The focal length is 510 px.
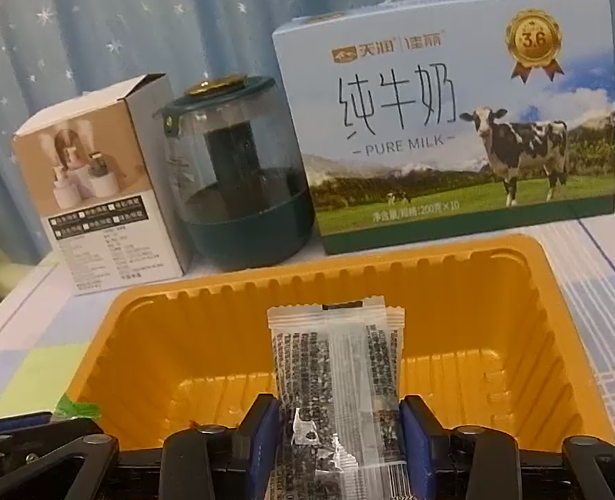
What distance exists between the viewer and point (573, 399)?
19.2 cm

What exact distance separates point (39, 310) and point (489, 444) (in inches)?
21.19

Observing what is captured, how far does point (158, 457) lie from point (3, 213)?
1.36 metres

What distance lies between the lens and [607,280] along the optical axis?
1.126 feet

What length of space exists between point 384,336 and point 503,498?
0.08m

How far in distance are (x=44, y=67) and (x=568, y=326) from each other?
96.5 cm

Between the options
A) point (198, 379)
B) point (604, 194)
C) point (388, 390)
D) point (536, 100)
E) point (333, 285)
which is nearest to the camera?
point (388, 390)

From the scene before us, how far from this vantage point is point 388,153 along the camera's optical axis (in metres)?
0.42

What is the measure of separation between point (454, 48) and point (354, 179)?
5.41 inches

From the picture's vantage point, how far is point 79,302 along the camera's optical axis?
1.652 feet

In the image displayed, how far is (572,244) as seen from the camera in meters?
0.39

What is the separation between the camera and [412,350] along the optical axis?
0.31m

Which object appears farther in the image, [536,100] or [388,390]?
[536,100]

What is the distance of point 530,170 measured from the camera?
410mm

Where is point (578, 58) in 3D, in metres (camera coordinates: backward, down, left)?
(-0.358, -0.158, -0.215)

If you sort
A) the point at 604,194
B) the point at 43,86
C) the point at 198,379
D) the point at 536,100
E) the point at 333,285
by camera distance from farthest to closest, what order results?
the point at 43,86 > the point at 604,194 > the point at 536,100 > the point at 198,379 > the point at 333,285

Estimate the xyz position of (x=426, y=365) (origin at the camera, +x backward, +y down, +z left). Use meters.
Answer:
(-0.309, 0.071, -0.073)

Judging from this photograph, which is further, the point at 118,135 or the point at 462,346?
the point at 118,135

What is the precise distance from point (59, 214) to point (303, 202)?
0.24 metres

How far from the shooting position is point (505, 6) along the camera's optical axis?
350mm

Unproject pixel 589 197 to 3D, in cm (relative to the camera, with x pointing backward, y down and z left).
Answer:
(-41.4, -5.0, -25.0)

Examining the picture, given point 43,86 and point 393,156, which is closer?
point 393,156

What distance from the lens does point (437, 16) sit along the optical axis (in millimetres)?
361
